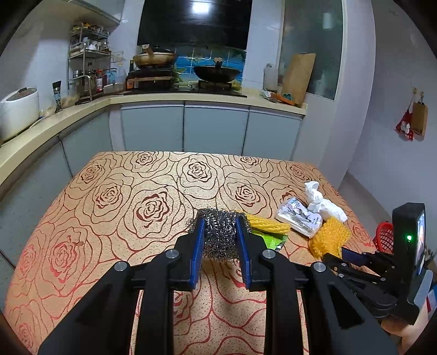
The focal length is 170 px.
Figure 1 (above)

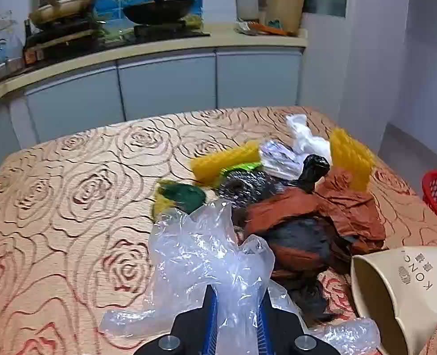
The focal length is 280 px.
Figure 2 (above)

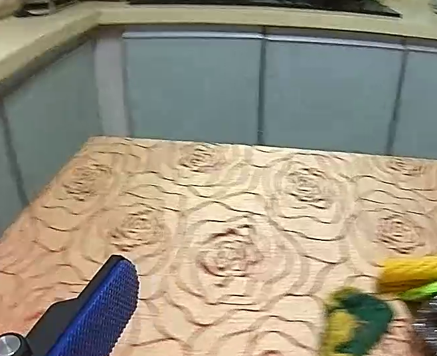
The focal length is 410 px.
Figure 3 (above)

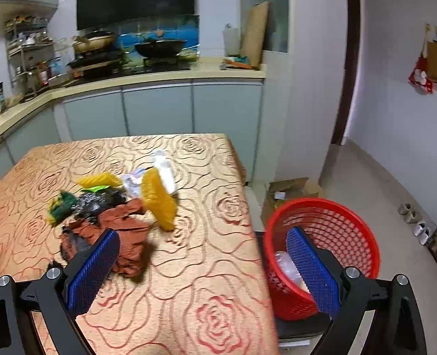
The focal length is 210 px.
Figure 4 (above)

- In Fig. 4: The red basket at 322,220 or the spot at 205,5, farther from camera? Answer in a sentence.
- The more distant is the spot at 205,5.
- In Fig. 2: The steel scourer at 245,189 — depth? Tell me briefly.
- 0.248m or so.
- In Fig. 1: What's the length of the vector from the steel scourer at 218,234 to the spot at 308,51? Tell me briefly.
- ~1.283m
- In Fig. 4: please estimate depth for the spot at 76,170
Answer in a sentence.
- I'd say 0.396m.
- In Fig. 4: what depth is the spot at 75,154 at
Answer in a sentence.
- It's about 0.453m away.
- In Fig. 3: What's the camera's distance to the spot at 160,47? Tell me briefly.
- Close to 0.995m.
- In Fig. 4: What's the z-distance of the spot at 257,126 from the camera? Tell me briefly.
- About 1.174m.
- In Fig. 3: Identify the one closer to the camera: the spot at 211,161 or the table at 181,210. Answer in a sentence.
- The closer one is the table at 181,210.
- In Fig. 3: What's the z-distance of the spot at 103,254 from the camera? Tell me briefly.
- Maybe 0.370m.
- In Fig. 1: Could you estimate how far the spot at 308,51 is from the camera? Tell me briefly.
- 0.762m from the camera.
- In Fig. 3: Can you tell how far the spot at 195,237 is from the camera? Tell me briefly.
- Looks like 0.390m.
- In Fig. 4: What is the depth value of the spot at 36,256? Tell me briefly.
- Around 0.208m.
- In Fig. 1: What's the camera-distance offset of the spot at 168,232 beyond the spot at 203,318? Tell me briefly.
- Just about 0.093m.
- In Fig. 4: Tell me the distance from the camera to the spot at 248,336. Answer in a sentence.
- The camera is 0.169m from the spot at 248,336.
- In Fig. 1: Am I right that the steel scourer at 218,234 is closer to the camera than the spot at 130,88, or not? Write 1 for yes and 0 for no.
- 1
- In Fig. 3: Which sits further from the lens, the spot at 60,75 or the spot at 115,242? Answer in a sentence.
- I think the spot at 60,75.
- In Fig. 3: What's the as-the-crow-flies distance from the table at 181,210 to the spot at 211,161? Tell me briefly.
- About 0.107m.
